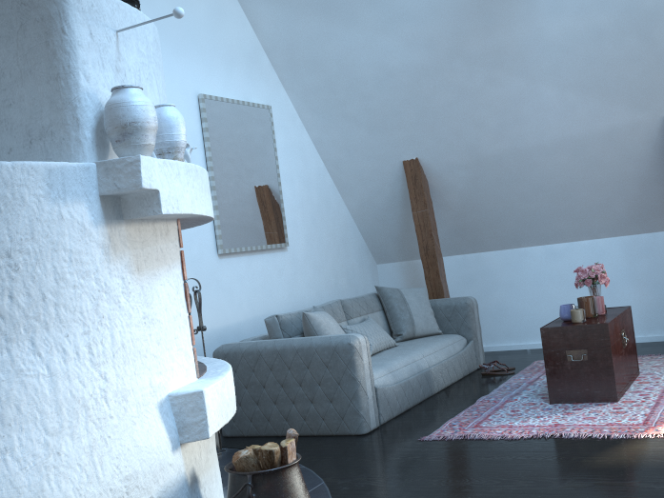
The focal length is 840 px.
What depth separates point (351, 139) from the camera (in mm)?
7533

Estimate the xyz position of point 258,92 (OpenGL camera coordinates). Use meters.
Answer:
(-0.60, 1.29, -6.97)

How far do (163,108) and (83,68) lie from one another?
1.22 ft

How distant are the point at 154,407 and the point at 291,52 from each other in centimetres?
436

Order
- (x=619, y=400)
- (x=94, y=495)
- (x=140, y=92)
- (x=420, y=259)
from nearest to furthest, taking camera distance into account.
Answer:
(x=94, y=495) < (x=140, y=92) < (x=619, y=400) < (x=420, y=259)

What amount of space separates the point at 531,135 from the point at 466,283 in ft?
5.81

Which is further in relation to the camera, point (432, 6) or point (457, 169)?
point (457, 169)

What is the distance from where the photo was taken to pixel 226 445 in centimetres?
542

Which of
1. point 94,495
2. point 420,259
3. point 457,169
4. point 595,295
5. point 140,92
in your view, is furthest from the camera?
point 420,259

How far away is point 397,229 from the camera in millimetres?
8153

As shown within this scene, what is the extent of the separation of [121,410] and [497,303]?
213 inches

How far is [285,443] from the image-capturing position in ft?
11.5

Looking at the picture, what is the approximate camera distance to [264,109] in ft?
22.8

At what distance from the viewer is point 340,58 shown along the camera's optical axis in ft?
22.8

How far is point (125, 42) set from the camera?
3.55 meters

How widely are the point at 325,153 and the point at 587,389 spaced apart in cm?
346

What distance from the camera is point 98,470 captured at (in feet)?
9.65

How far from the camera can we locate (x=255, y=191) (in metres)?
6.70

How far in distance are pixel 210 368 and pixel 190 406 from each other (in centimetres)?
68

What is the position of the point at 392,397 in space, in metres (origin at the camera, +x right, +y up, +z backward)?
(0.39, -0.97, -5.54)

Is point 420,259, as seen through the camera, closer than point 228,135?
No

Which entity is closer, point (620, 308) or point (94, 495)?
point (94, 495)

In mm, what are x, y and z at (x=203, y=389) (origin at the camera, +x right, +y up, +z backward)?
(-521, -571, -3439)
